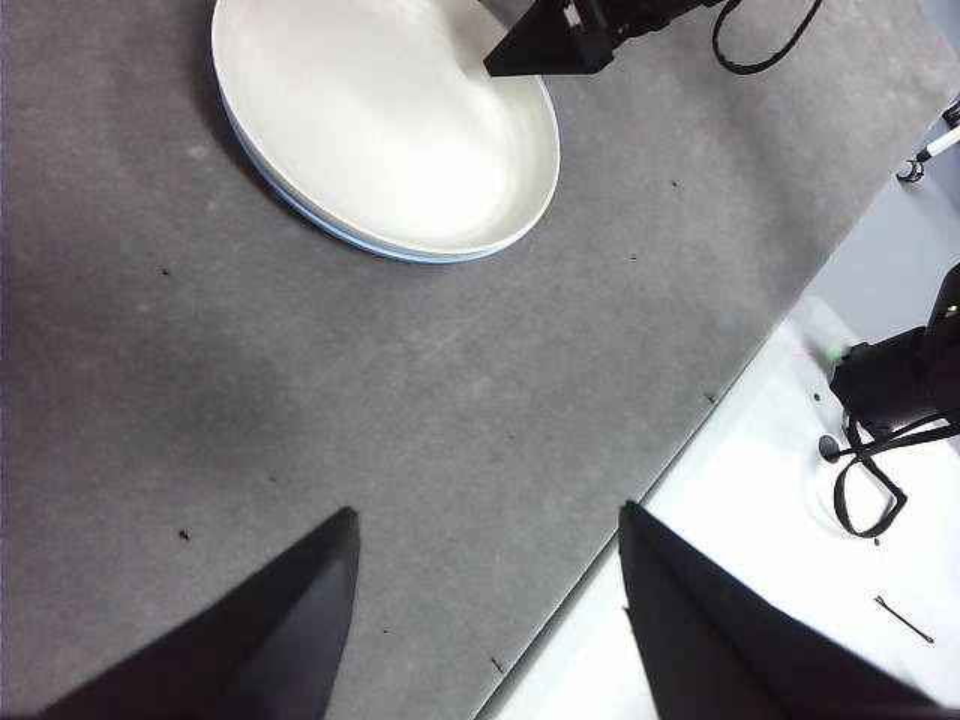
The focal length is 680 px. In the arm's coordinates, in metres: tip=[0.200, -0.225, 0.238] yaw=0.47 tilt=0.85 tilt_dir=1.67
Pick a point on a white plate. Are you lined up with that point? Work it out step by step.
White plate: at (368, 108)
Going straight down, the gripper lands at: (310, 611)
Gap right in the image: about 0.004 m
Gap up in the image: about 0.274 m
Image right, in the arm's axes = (cos(yaw), sin(yaw)) = (cos(0.47), sin(0.47)) = (0.892, 0.453)
Image up, in the arm's axes = (-sin(yaw), cos(yaw)) = (-0.453, 0.892)
Move = gap right * image right + gap up * image up = 0.004 * (0.892, 0.453) + 0.274 * (-0.453, 0.892) = (-0.121, 0.246) m
Goal = tip + move = (0.200, -0.225) + (-0.121, 0.246) = (0.079, 0.021) m
Length of the move = sqrt((-0.121)^2 + 0.246^2) = 0.274 m
Lined up (within 0.02 m)? 0.274 >= 0.02, so no
